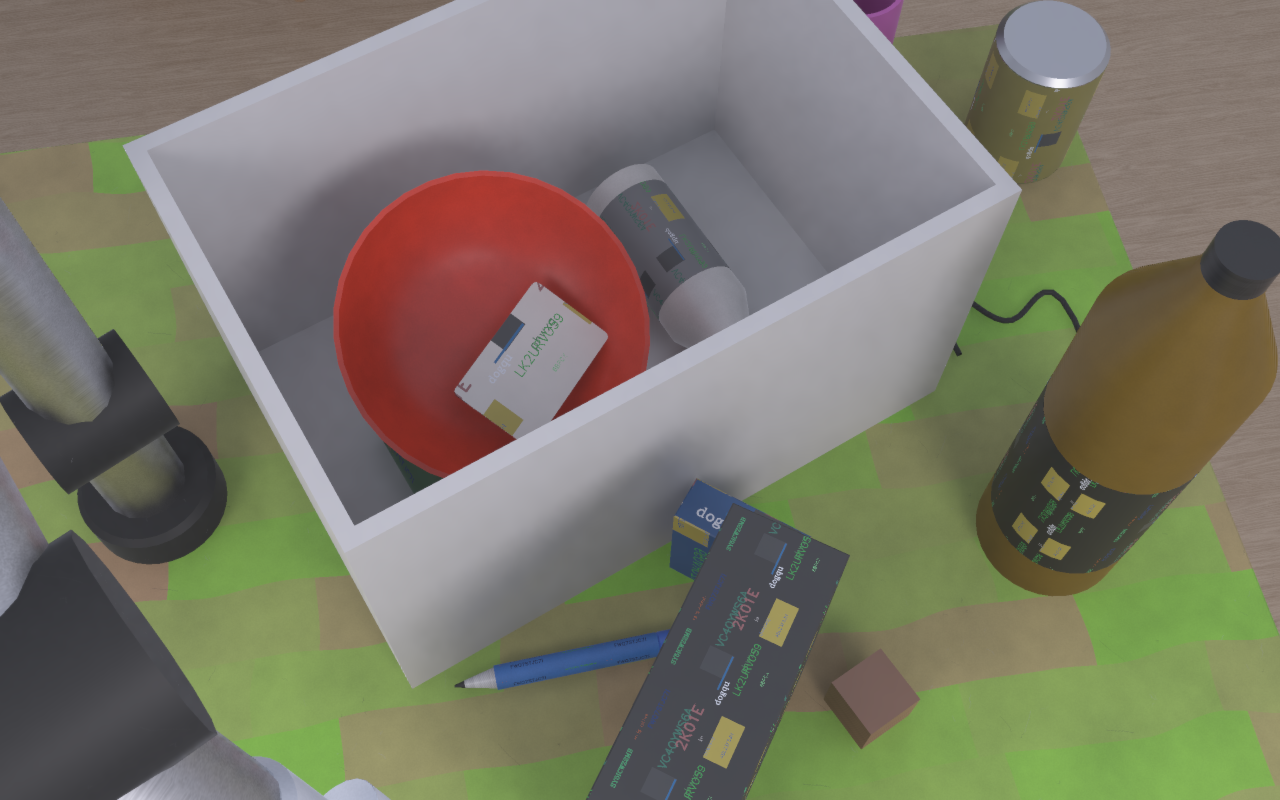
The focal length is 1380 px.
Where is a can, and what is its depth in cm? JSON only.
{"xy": [1037, 86], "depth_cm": 88.0}
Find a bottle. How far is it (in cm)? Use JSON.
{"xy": [1134, 412], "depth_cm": 63.4}
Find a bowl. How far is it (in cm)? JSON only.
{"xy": [460, 297], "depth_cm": 80.4}
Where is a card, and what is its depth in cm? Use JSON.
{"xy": [531, 363], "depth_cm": 78.5}
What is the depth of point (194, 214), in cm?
76.3
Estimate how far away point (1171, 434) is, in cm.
63.6
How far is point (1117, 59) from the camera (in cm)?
216.7
